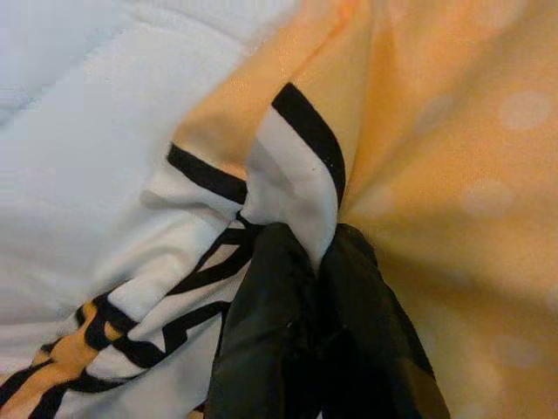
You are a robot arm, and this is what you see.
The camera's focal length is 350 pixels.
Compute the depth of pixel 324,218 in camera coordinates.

7.6 centimetres

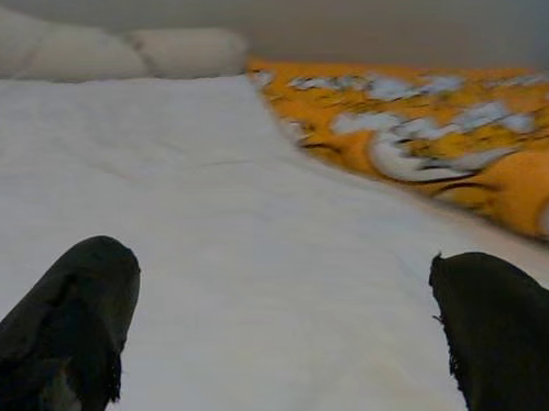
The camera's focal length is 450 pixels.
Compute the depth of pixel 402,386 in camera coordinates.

33.0 centimetres

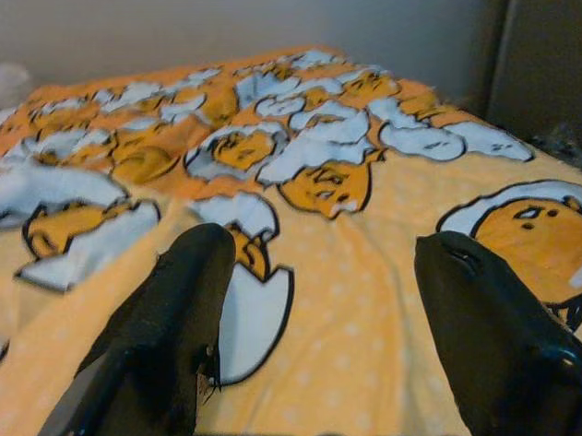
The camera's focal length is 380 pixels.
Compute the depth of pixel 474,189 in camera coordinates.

41.9 centimetres

